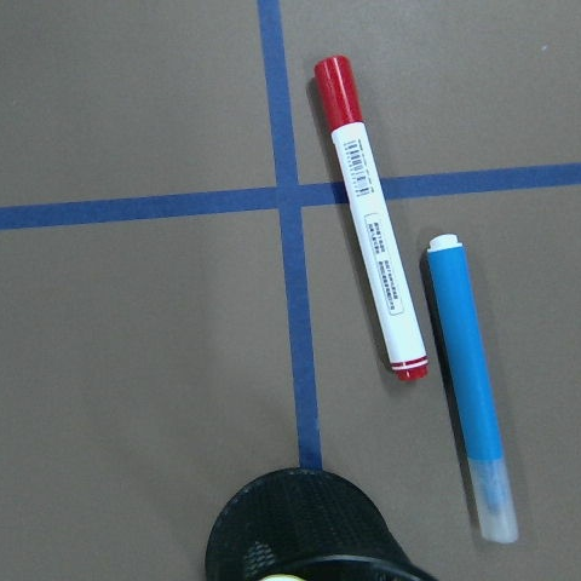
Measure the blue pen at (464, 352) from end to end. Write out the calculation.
True span ≈ 13.3 cm
Edges: (442, 234), (501, 541)
Span in pixels = √((501 - 442)² + (541 - 234)²) = 313 px
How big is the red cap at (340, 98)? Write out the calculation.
True span ≈ 3.0 cm
Edges: (329, 57), (347, 123)
Span in pixels = √((347 - 329)² + (123 - 57)²) = 68 px
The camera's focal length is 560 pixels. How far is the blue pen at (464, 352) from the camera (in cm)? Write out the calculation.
Depth = focal length × true span / span in pixels = 560 × 13.3 / 313 = 23.8 cm
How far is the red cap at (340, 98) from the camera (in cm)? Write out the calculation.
Depth = focal length × true span / span in pixels = 560 × 3.0 / 68 = 24.7 cm
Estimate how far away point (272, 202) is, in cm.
25.1
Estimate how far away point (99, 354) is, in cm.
24.5
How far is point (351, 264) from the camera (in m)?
0.251
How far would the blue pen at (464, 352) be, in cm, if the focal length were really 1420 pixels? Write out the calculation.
Depth = focal length × true span / span in pixels = 1420 × 13.3 / 313 = 60.3 cm
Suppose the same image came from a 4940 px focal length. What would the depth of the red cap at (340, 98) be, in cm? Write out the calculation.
Depth = focal length × true span / span in pixels = 4940 × 3.0 / 68 = 217.9 cm
